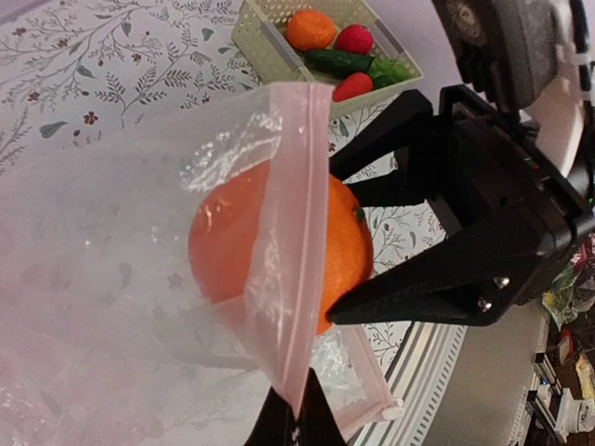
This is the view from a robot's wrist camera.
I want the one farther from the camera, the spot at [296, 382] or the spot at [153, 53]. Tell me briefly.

That's the spot at [153, 53].

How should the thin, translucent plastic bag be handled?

Gently, to avoid tearing it.

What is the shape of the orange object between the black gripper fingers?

The object is rounded.

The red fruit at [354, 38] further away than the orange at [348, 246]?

Yep.

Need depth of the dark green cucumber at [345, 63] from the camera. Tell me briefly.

468 millimeters or so.

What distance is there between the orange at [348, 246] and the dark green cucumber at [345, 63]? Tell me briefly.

Roughly 447 millimeters in a straight line.

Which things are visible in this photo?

A black robotic gripper, a round orange object, a translucent plastic bag, a basket of produce and a floral-patterned surface are visible.

